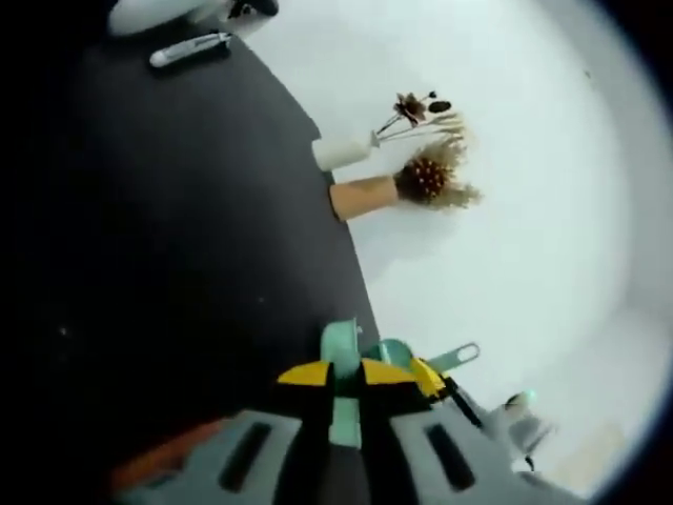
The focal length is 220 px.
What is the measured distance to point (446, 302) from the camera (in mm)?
626

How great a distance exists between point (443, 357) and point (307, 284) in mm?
172

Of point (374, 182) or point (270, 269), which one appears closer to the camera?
point (270, 269)

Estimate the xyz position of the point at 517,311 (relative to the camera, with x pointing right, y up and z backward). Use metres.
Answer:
(0.607, -0.202, -0.597)

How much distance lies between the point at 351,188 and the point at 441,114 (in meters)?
0.25

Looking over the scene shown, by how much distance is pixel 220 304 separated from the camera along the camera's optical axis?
0.10m

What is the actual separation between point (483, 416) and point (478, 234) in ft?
1.73

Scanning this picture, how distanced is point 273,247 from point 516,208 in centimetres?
70.1

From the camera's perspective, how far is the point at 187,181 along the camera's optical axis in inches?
3.51

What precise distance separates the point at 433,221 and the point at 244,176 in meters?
0.54

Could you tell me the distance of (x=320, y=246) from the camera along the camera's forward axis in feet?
0.98

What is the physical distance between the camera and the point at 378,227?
23.95 inches

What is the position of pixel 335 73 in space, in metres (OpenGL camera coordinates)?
(-0.036, 0.564, -0.513)

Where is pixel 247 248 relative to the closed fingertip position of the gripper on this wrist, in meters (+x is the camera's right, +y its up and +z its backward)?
(-0.063, 0.055, -0.011)

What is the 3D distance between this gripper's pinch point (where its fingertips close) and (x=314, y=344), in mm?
83

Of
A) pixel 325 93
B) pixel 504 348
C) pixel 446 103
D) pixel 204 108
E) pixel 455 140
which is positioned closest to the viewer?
pixel 204 108

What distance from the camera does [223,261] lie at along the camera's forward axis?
0.11 m

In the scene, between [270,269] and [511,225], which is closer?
[270,269]

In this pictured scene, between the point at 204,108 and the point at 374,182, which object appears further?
the point at 374,182

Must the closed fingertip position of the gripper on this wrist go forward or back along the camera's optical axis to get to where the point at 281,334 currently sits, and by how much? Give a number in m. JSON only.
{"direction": "forward", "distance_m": 0.022}

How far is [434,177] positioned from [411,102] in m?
0.16

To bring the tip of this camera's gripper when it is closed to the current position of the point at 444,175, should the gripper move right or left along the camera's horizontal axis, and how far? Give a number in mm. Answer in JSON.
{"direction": "right", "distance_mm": 202}

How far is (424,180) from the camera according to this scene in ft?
1.33

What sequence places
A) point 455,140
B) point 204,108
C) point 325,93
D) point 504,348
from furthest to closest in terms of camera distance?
point 504,348
point 325,93
point 455,140
point 204,108

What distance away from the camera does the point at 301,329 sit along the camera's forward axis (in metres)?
0.18

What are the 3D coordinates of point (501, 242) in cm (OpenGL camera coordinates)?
(47.2, 3.9, -56.1)

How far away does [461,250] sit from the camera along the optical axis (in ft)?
1.93
